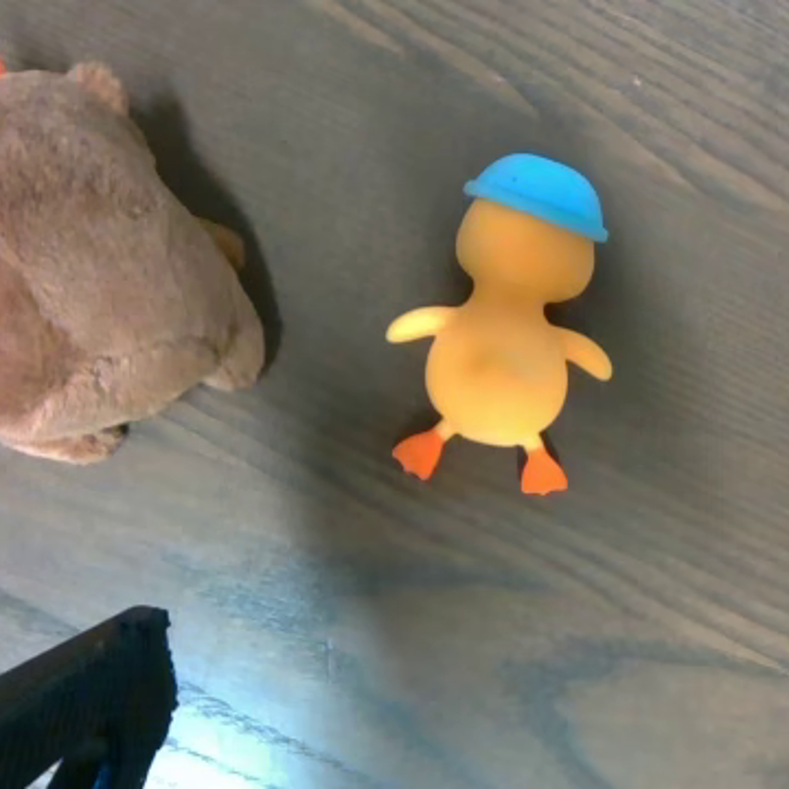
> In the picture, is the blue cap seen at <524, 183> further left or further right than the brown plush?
right
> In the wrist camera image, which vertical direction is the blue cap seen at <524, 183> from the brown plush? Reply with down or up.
up
